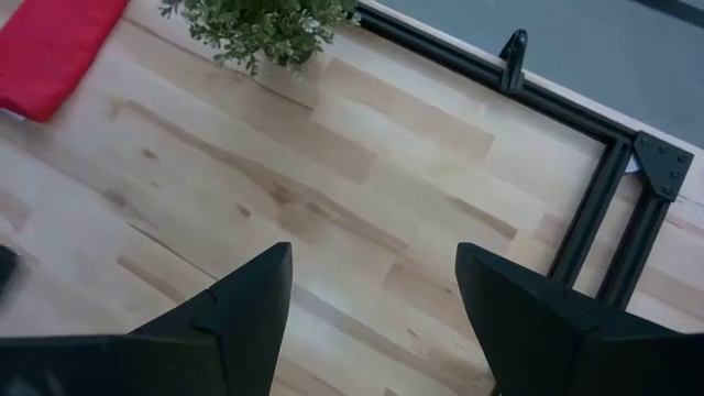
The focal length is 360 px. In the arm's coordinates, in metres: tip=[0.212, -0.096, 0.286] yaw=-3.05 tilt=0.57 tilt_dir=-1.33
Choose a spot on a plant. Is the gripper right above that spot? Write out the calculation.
Plant: at (282, 28)
Spot straight below the gripper: (383, 269)
Gap right in the picture ≈ -0.086 m
Gap up in the picture ≈ 0.205 m
Picture right, in the arm's axes = (cos(yaw), sin(yaw)) = (cos(-3.05), sin(-3.05)) = (-0.996, -0.091)
Picture up, in the arm's axes = (-sin(yaw), cos(yaw)) = (0.091, -0.996)
Move = gap right · picture right + gap up · picture up = -0.086 · (-0.996, -0.091) + 0.205 · (0.091, -0.996) = (0.104, -0.196) m
Goal = tip + move = (0.212, -0.096) + (0.104, -0.196) = (0.316, -0.292) m
Distance to move = √(0.104² + (-0.196)²) = 0.222 m
Lined up (within 0.02 m)? 0.222 ≥ 0.02, so no
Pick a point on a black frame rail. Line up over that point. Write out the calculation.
Black frame rail: at (663, 160)
Spot straight below the gripper: (383, 269)
Gap right in the picture ≈ 0.309 m
Gap up in the picture ≈ 0.118 m
Picture right, in the arm's axes = (cos(yaw), sin(yaw)) = (cos(-3.05), sin(-3.05)) = (-0.996, -0.091)
Picture up, in the arm's axes = (-sin(yaw), cos(yaw)) = (0.091, -0.996)
Move = gap right · picture right + gap up · picture up = 0.309 · (-0.996, -0.091) + 0.118 · (0.091, -0.996) = (-0.297, -0.146) m
Goal = tip + move = (0.212, -0.096) + (-0.297, -0.146) = (-0.085, -0.242) m
Distance to move = √((-0.297)² + (-0.146)²) = 0.331 m
Already lined up (within 0.02 m)? 0.331 ≥ 0.02, so no
